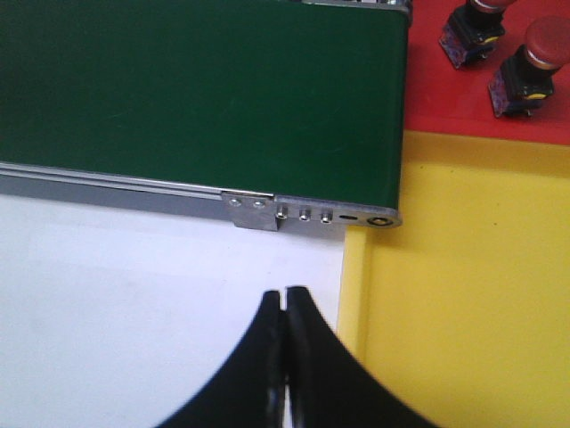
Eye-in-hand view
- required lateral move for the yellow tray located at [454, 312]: Right.
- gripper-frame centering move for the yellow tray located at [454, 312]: Right by 0.12 metres / down by 0.11 metres.
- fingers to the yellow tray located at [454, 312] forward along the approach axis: 0.16 metres.
